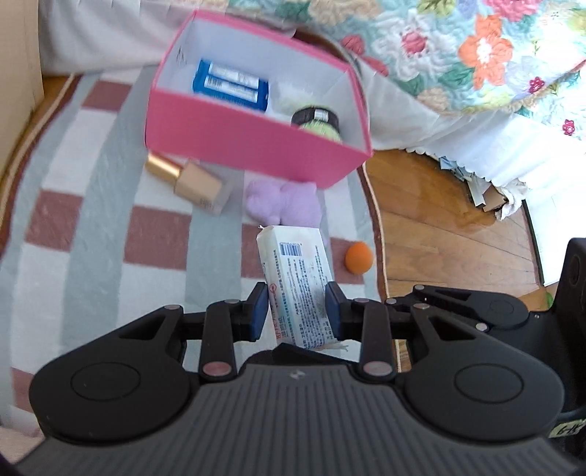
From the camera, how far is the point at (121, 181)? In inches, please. 10.8 inches
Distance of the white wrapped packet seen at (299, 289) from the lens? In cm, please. 14.8 centimetres
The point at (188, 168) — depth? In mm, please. 289 millimetres
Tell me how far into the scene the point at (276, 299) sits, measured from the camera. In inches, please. 5.6 inches
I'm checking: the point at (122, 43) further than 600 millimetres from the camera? no
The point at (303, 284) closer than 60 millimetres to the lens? no
